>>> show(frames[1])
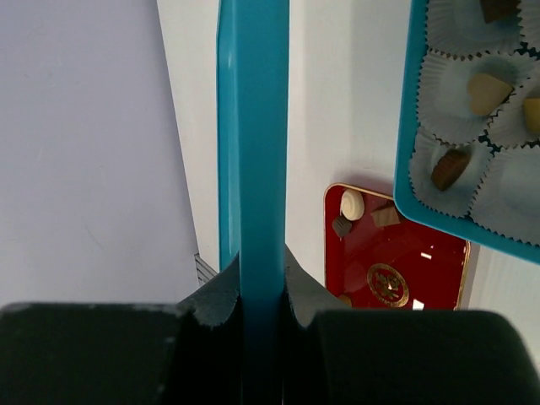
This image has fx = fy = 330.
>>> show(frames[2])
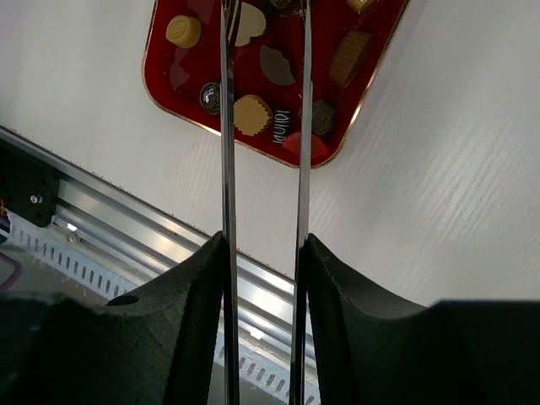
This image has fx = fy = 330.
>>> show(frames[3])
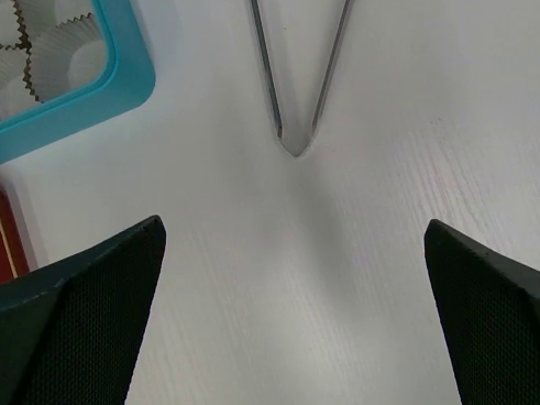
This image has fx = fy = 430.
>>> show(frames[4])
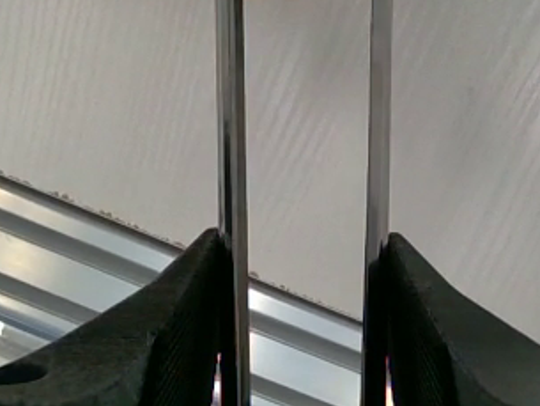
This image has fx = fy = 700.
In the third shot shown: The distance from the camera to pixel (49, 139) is 317 millimetres.
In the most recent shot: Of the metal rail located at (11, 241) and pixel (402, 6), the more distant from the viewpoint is the metal rail located at (11, 241).
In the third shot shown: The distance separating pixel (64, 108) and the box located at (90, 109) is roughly 19 millimetres.
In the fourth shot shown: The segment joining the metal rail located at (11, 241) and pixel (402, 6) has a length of 183 millimetres.
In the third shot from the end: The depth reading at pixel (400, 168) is 240 millimetres.
